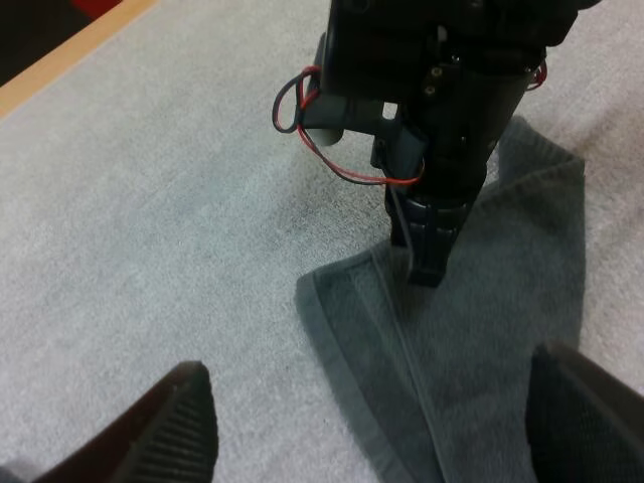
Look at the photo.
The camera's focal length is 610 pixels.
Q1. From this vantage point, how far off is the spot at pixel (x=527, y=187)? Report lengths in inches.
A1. 18.4 inches

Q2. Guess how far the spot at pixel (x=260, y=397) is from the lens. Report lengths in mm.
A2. 417 millimeters

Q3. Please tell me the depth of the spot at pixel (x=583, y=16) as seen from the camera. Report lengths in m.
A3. 0.547 meters

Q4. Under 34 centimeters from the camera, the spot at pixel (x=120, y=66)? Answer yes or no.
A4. no

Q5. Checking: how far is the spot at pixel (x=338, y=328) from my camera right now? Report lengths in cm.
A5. 43.3 centimeters

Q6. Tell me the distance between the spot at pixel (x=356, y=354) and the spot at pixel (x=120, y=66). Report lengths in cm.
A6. 37.2 centimeters

